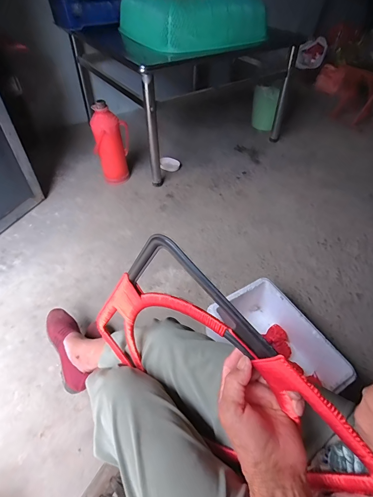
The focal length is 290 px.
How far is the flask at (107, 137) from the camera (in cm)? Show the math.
Edge pixels: (102, 99), (117, 183)
Real span ~ 41.4 cm
Span in the image = sqrt((117 - 102)**2 + (183 - 99)**2) = 85 px
Distance = focal length * real span / span in the image = 290 * 41.4 / 85 = 141.2 cm
